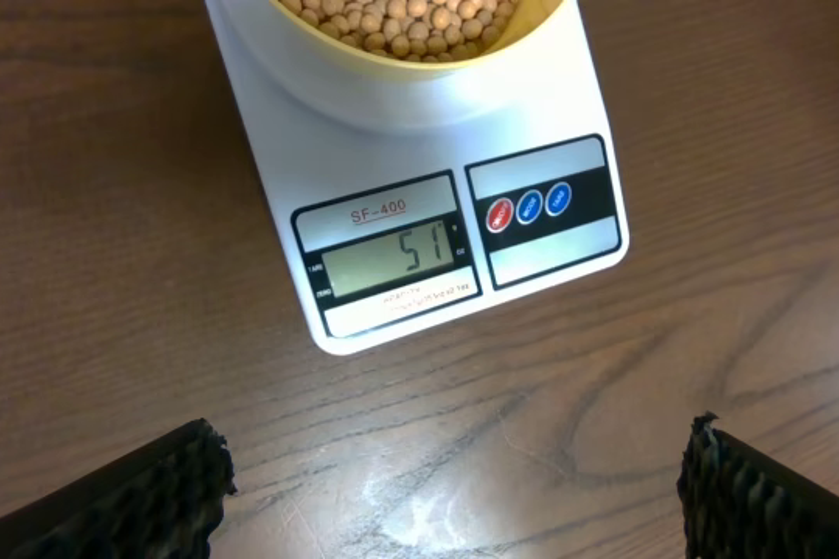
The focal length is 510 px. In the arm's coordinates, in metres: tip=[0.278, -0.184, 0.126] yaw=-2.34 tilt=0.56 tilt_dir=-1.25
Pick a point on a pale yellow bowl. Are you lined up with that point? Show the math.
Pale yellow bowl: pixel (359, 61)
Going straight down, the gripper lands at: (373, 365)
Error right in the image ~ -0.015 m
Error up in the image ~ 0.099 m
Image right, in the arm's axes = (cos(yaw), sin(yaw)) = (cos(-2.34), sin(-2.34)) = (-0.696, -0.718)
Image up, in the arm's axes = (-sin(yaw), cos(yaw)) = (0.718, -0.696)
Move = error right * image right + error up * image up = -0.015 * (-0.696, -0.718) + 0.099 * (0.718, -0.696) = (0.082, -0.058) m
New position = tip + move = (0.278, -0.184) + (0.082, -0.058) = (0.360, -0.242) m
Length of the move = sqrt(0.082**2 + (-0.058)**2) = 0.100 m
Lined up (within 0.02 m)? 0.100 >= 0.02, so no
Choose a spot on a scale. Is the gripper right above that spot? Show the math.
Scale: pixel (443, 184)
Going straight down, the gripper lands at: (373, 365)
Error right in the image ~ 0.025 m
Error up in the image ~ 0.078 m
Image right, in the arm's axes = (cos(yaw), sin(yaw)) = (cos(-2.34), sin(-2.34)) = (-0.696, -0.718)
Image up, in the arm's axes = (-sin(yaw), cos(yaw)) = (0.718, -0.696)
Move = error right * image right + error up * image up = 0.025 * (-0.696, -0.718) + 0.078 * (0.718, -0.696) = (0.039, -0.072) m
New position = tip + move = (0.278, -0.184) + (0.039, -0.072) = (0.317, -0.256) m
Length of the move = sqrt(0.039**2 + (-0.072)**2) = 0.082 m
Lined up (within 0.02 m)? 0.082 >= 0.02, so no
